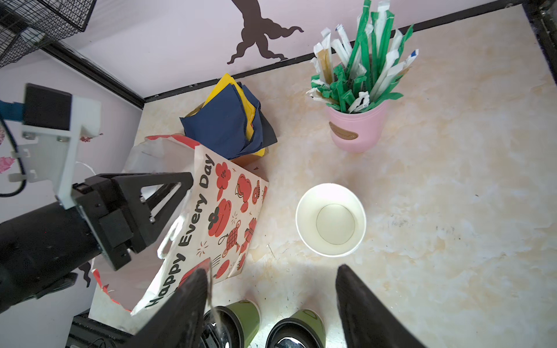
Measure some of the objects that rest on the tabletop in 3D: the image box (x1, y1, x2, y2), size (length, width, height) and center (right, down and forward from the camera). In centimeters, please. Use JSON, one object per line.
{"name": "white paper cup", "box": [295, 183, 366, 257], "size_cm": [9.0, 8.9, 15.6], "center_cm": [9.6, 7.7, 34.4]}

